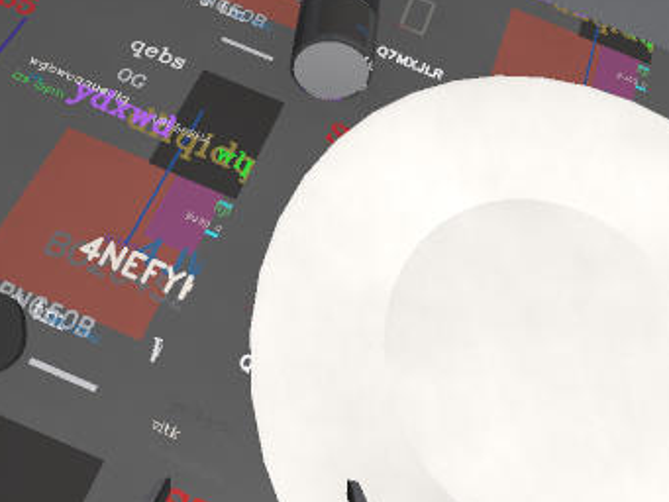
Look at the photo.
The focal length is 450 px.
What's the depth of the plate near x=536, y=373 in this frame (centimeters)? Answer in a sentence. -> In this image, the depth of the plate near x=536, y=373 is roughly 17.0 centimetres.
Does the camera see the spot at pixel x=0, y=326 at a greater distance than the spot at pixel x=562, y=365? True or false? -> false
Give me the direct distance from the battery near x=338, y=12 to the plate near x=536, y=373. (Unit: centimeters) Answer in a sentence. -> The plate near x=536, y=373 lies at a distance from the battery near x=338, y=12 of about 15.1 centimetres.
Give me the range from the camera to the spot at pixel x=660, y=428. (Unit: centimeters) Answer in a sentence. -> Measured from the camera, the spot at pixel x=660, y=428 is 17.3 centimetres away.
distance camera the battery near x=338, y=12
(Unit: centimeters) Answer in a sentence. -> The battery near x=338, y=12 appears at a camera distance of 17.3 centimetres.
How far is the spot at pixel x=83, y=271 from me, looking through this camera (centimeters)? Answer in a sentence. -> The distance from the camera to the spot at pixel x=83, y=271 is 15.3 centimetres.
How far is the spot at pixel x=222, y=195 from where the picture was taken (centimeters)? Answer in a sentence. -> The scene depth at the spot at pixel x=222, y=195 is 17.4 centimetres.
Give the depth of the spot at pixel x=487, y=6 relative to the camera. (Unit: centimeters) Answer in a sentence. -> The picture puts the spot at pixel x=487, y=6 at a depth of 23.6 centimetres.
